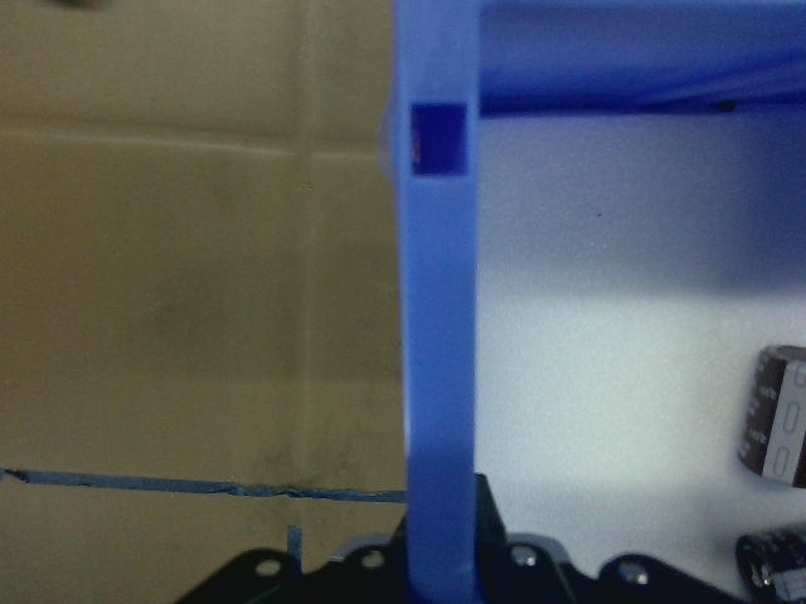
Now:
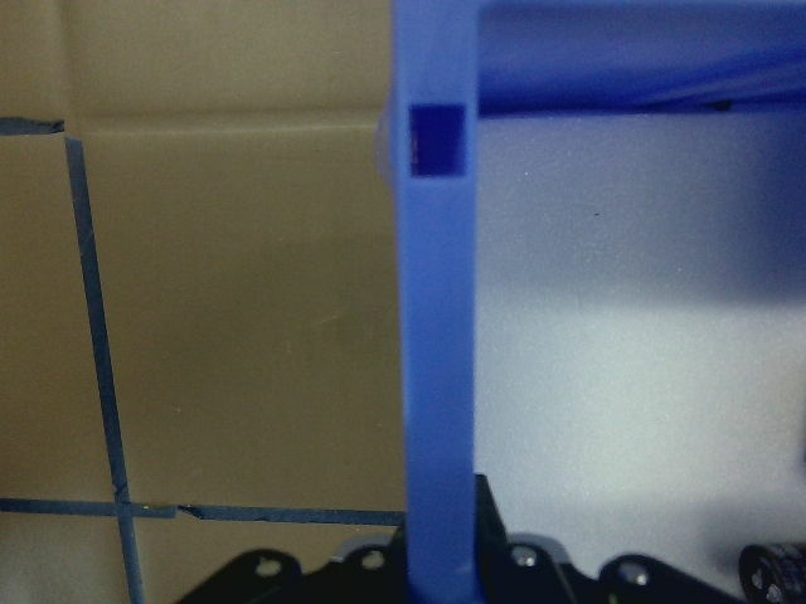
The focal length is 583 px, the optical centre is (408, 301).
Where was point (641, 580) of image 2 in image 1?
on the gripper
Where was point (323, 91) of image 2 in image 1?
[154, 110]
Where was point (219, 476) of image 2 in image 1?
[46, 446]
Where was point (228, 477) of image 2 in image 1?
[54, 447]
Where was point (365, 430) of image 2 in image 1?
[183, 412]
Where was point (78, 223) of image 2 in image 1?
out of view
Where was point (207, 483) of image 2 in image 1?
[34, 452]
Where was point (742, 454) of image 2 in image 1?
hidden
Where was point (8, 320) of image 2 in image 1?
out of view
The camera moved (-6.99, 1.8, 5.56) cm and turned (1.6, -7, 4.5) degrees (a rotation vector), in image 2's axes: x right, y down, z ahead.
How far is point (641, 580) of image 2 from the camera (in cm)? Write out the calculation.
Same point in image 1: it moves with the camera, so can't triangulate
Depth by eye ≈ 10.1 cm
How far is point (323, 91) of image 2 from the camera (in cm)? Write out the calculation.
Same point in image 1: (154, 110)
Lens distortion: small
With the camera's turn undone = (154, 110) rotated by (-1.6, 7, -4.5) degrees = (224, 153)
Shift in x = 224 - 323 = -99 px
Pixels from centre = 224 - 408 = -184 px
Depth = (focal length × move right - pixels from centre × move ahead) / shift = (583 × (-6.99) - (-184) × 5.56) / (-99) = (-4075.17 - (-1023.04)) / (-99) = -3052.13 / (-99) = 30.8 cm
